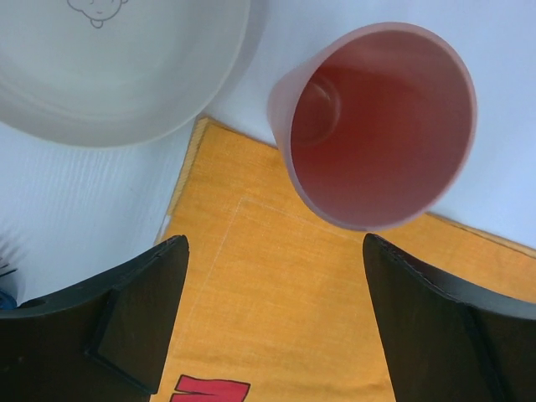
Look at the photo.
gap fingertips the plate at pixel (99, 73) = 17.6 centimetres
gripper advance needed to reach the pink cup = 5.4 centimetres
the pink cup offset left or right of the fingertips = Right by 7.2 centimetres
